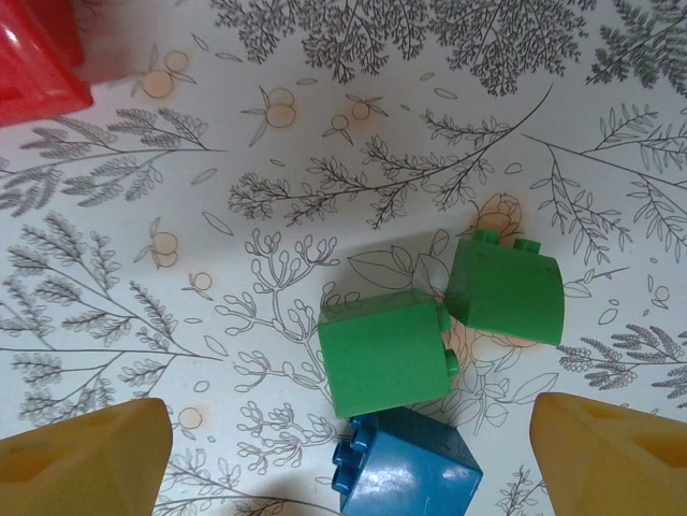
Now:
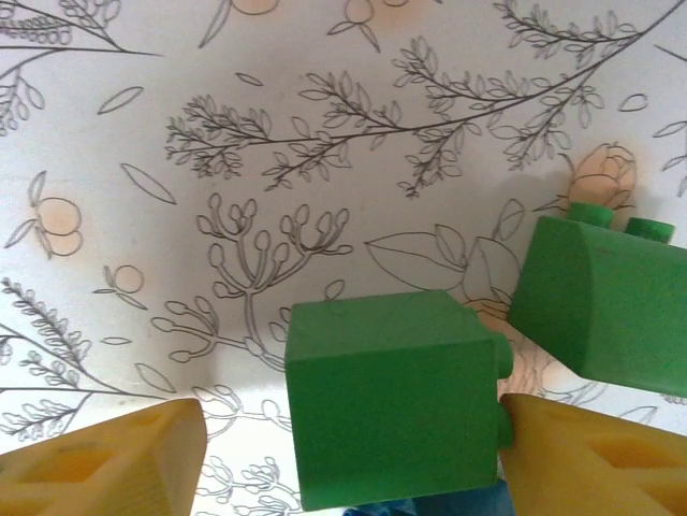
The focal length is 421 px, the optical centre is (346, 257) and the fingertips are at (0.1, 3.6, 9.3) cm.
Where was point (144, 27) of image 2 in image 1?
[219, 137]
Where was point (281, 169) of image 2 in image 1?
[295, 213]
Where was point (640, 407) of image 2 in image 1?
[547, 373]
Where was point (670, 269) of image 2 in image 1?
[531, 266]
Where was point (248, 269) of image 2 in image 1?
[275, 274]
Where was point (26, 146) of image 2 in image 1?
[151, 203]
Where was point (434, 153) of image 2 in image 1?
[388, 202]
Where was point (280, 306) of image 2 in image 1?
[295, 299]
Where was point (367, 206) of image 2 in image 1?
[348, 235]
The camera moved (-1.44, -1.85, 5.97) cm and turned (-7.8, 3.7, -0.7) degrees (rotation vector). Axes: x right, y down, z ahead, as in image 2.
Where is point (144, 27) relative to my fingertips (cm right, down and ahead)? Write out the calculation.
In image 1: (219, 137)
Lens distortion: small
With the camera's turn undone = (219, 137) rotated by (7.8, -3.7, 0.7) degrees = (183, 67)
Shift in y = 67 - 27 = 40 px
Pixels from centre = 67 - 257 = -190 px
Depth = (focal length * move down - pixels from centre * move ahead) / shift = (421 * (-1.85) - (-190) * 5.97) / 40 = (-778.85 - (-1134.3)) / 40 = 355.45 / 40 = 8.9 cm
Right of the camera = (x - centre x) * depth / focal length = (144 - 346) * 8.9 / 421 = -4.3 cm
Down from the camera = (y - centre y) * depth / focal length = (27 - 257) * 8.9 / 421 = -4.9 cm
From the fingertips = (right, down, depth) - fingertips = (-4.3, -4.9, 8.9) - (0.1, 3.6, 9.3) = (-4.4, -8.5, -0.4) cm
Would closing now pinch that exact spot? no
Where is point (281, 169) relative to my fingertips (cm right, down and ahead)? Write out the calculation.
In image 1: (295, 213)
Lens distortion: small
With the camera's turn undone = (295, 213) rotated by (7.8, -3.7, 0.7) degrees = (266, 152)
Shift in y = 152 - 169 = -17 px
Pixels from centre = 152 - 257 = -105 px
Depth = (focal length * move down - pixels from centre * move ahead) / shift = (421 * (-1.85) - (-105) * 5.97) / (-17) = (-778.85 - (-626.85)) / (-17) = -152 / (-17) = 8.9 cm
Right of the camera = (x - centre x) * depth / focal length = (281 - 346) * 8.9 / 421 = -1.4 cm
Down from the camera = (y - centre y) * depth / focal length = (169 - 257) * 8.9 / 421 = -1.9 cm
From the fingertips = (right, down, depth) - fingertips = (-1.4, -1.9, 8.9) - (0.1, 3.6, 9.3) = (-1.5, -5.5, -0.4) cm
Would closing now pinch that exact spot? no
